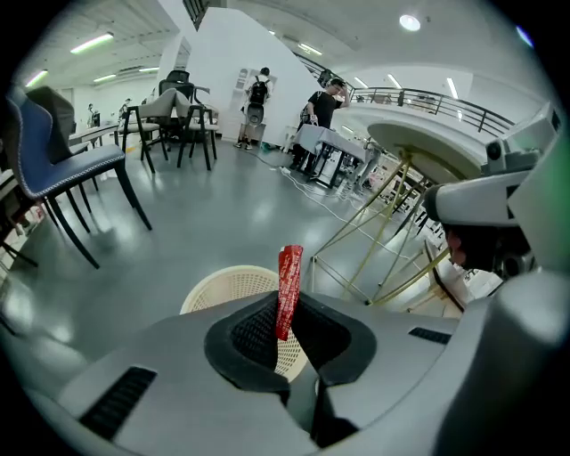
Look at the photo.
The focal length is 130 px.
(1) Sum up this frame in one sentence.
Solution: A gripper holds a red wrapper over a cream perforated basket in a large indoor workspace with chairs, tables and a couple of people in the background.
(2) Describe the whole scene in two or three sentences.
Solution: Wide fisheye view of a bright open room with a shiny grey floor, ceiling lights and a railed upper level. Chairs and tables stand on the left, and people are standing further back, one wearing a black backpack. In the foreground, dark gripper fingers hold a red packet above a light-coloured basket, with a round table on thin gold legs to the right.
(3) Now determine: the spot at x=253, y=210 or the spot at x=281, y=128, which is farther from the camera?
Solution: spot at x=281, y=128
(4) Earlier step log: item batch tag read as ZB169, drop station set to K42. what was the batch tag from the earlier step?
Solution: Batch tag ZB169
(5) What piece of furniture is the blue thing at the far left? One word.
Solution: Chair
